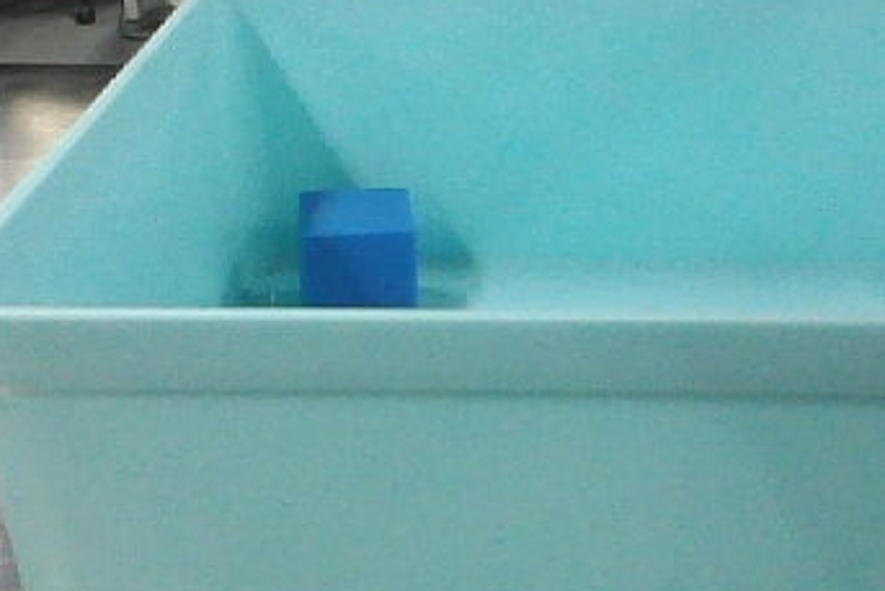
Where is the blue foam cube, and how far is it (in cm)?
(362, 246), 37.7 cm
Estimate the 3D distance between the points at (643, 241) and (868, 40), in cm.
9.7
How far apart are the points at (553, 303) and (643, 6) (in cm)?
9.9
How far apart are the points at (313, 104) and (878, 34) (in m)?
0.184
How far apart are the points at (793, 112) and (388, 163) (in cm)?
13.4
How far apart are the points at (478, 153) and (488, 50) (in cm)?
3.5
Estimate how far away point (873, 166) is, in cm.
41.9
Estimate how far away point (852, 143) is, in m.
0.416
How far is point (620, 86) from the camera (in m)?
0.413
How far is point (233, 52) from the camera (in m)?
0.412
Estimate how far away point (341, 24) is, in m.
0.411
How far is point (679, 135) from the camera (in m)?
0.416
